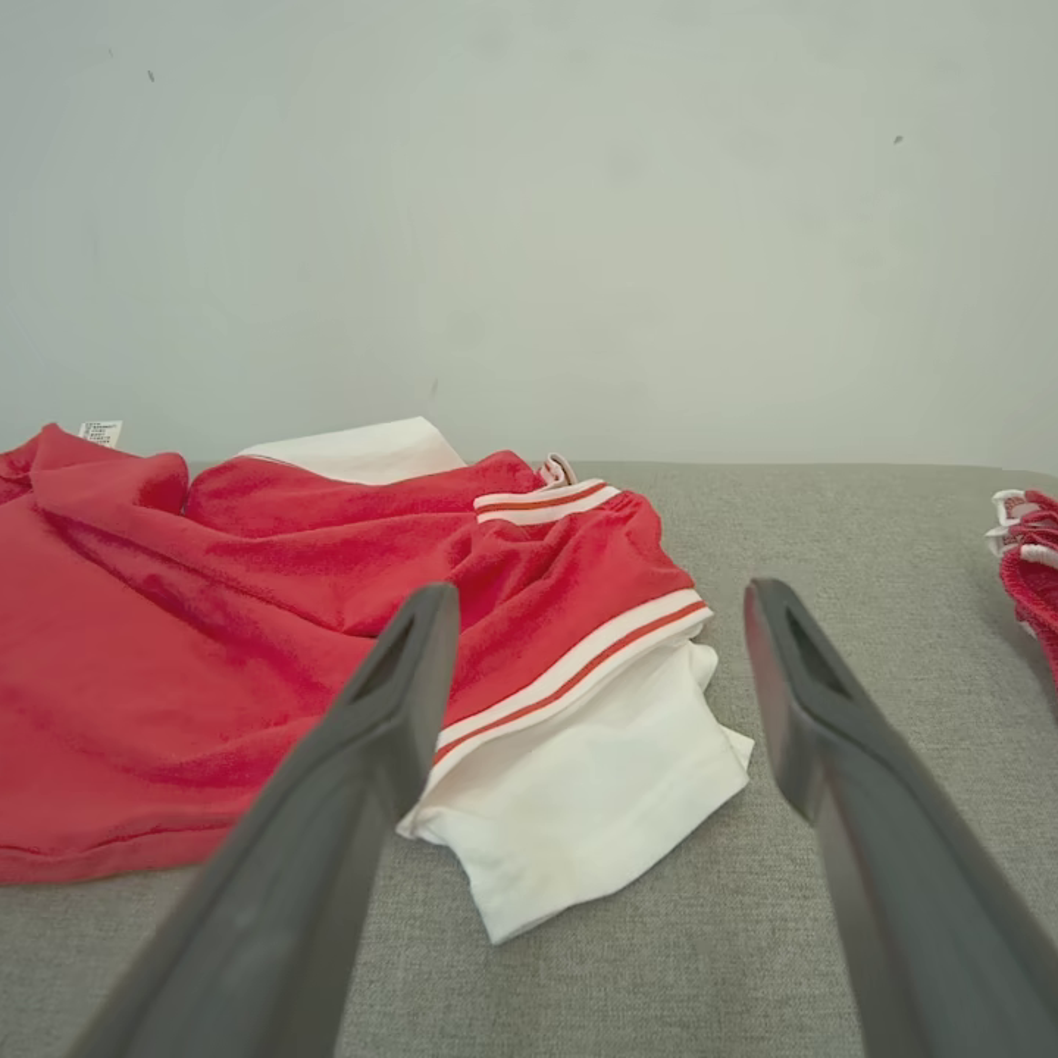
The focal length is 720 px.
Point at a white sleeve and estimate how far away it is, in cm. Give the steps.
Location: (576, 795)
Edges: (463, 865), (717, 724)
Size in pixels = √((717 − 463)² + (865 − 724)²) = 291 px
True size ≈ 9.1 cm
Distance from the camera = focal length × true size / size in pixels = 720 × 9.1 / 291 = 22.5 cm
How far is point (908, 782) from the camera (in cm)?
7.6
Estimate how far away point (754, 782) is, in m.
0.247
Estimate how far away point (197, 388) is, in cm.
64.7
